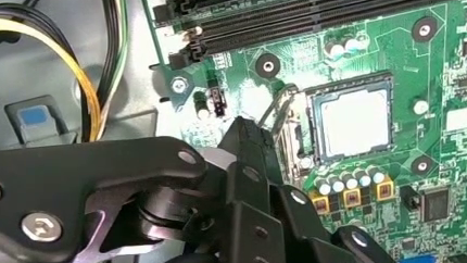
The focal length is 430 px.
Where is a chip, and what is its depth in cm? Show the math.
Pixel: (432, 201)
Edges: (420, 205), (449, 205)
Apparent span = 449 - 420 = 29 px
Physical span ≈ 1.7 cm
Depth = focal length × physical span / apparent span = 430 × 1.7 / 29 = 25.2 cm
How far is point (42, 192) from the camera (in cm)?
7.8
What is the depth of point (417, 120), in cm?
22.6
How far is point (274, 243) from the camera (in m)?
0.091
